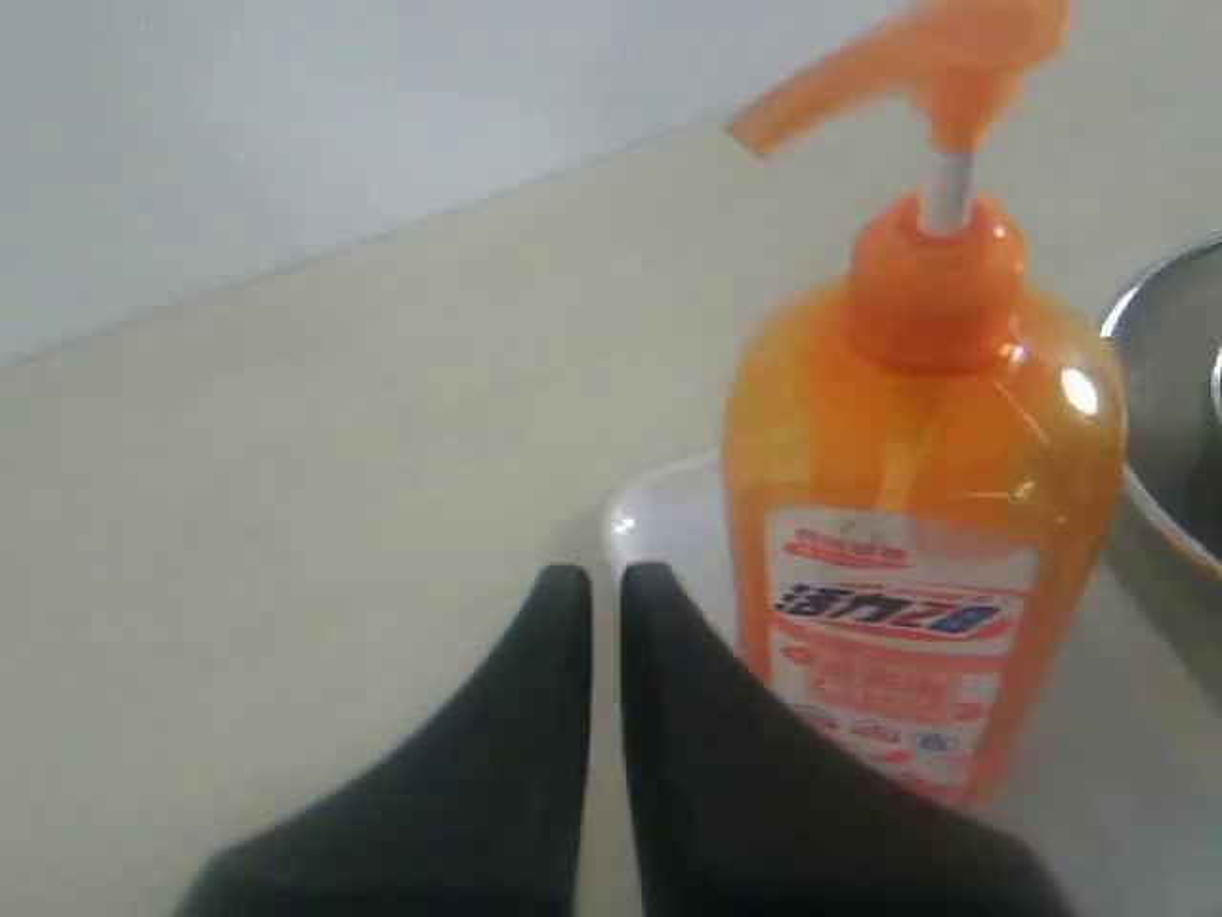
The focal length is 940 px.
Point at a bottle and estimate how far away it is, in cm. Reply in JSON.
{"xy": [923, 449], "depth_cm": 20.5}
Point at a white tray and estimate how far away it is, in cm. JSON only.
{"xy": [1114, 782], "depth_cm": 33.6}
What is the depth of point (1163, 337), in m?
0.374
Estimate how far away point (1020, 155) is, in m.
0.583
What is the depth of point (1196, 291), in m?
0.376
